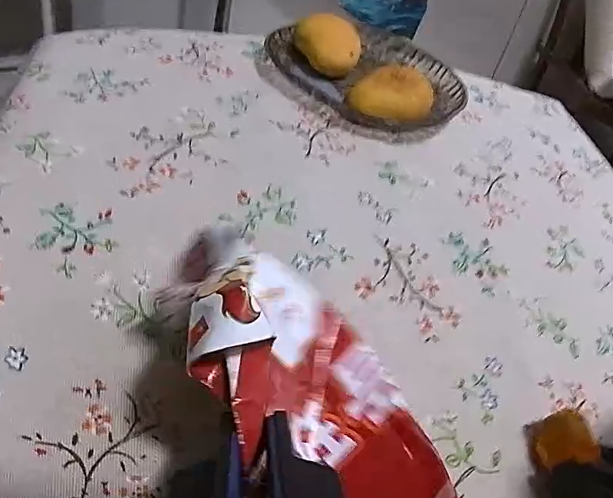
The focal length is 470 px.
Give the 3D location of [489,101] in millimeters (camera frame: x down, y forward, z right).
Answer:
(-134, 388, 165)

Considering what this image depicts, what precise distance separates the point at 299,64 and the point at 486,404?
0.839 ft

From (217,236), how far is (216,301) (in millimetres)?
79

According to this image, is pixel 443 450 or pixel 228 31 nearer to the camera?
pixel 443 450

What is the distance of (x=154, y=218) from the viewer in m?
0.20

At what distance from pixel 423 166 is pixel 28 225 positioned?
0.740 ft

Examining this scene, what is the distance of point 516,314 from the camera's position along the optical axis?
0.22 metres

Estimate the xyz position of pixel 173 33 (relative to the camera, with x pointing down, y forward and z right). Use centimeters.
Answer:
(-17.0, 33.0, -9.7)

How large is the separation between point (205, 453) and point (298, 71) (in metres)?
0.26

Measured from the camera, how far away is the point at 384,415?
14.4 cm

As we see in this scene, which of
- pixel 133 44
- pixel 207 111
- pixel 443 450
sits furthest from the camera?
pixel 133 44

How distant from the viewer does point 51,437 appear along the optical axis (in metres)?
0.13

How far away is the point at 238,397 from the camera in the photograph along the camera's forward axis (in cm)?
11.6

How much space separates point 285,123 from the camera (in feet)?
0.91

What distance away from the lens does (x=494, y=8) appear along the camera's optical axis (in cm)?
112.6

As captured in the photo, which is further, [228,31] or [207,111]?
[228,31]

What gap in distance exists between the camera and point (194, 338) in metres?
0.13

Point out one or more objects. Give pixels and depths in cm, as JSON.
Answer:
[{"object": "crumpled red snack bag", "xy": [310, 393], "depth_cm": 13.6}, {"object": "woven dish", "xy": [448, 78], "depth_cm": 35.2}, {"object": "orange peel", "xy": [559, 435], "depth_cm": 16.3}, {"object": "bench", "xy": [110, 178], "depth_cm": 21.5}]
